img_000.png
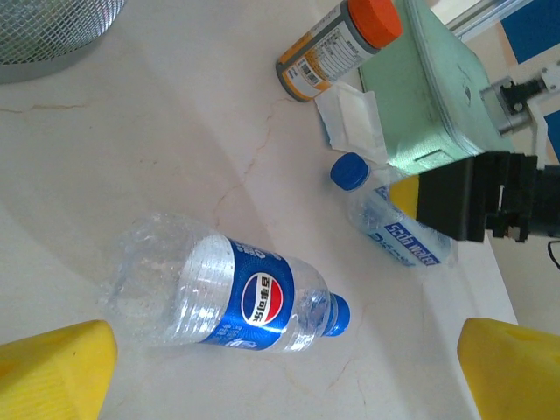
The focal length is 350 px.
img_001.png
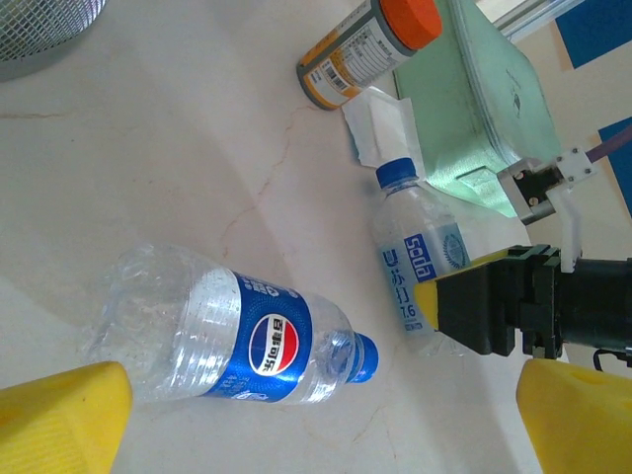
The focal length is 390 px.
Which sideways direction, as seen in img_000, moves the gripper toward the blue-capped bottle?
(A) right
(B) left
(B) left
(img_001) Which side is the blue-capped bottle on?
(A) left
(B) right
(B) right
